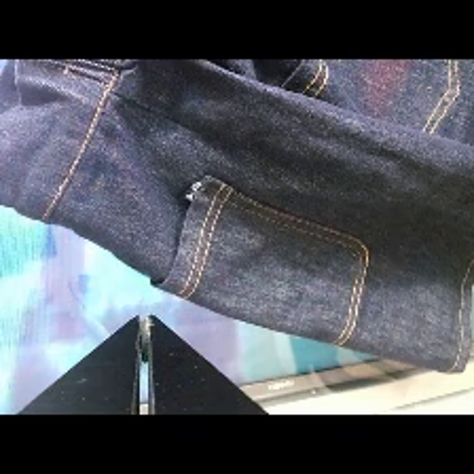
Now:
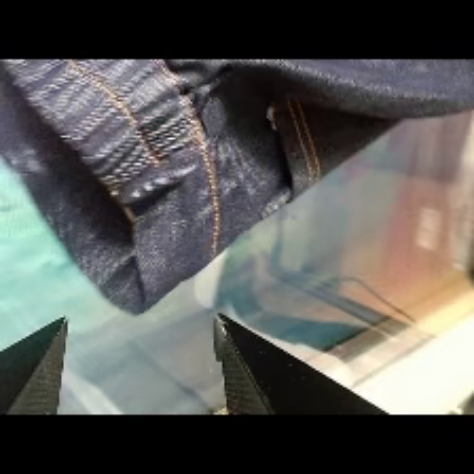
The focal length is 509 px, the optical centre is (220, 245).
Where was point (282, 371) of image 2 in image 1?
on the gripper
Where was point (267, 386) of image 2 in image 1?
on the gripper
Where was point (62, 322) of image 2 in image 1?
on the gripper
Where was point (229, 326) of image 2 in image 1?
on the gripper
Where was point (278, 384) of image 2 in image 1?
on the gripper
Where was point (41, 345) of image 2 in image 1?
on the gripper
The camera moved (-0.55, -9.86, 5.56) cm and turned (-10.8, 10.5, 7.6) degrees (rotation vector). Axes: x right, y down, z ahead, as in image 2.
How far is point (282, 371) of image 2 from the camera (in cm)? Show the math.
Match in image 1: it moves with the camera, so can't triangulate
Depth by eye ≈ 12.0 cm
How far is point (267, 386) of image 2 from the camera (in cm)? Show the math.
Match in image 1: it moves with the camera, so can't triangulate
Depth by eye ≈ 11.5 cm
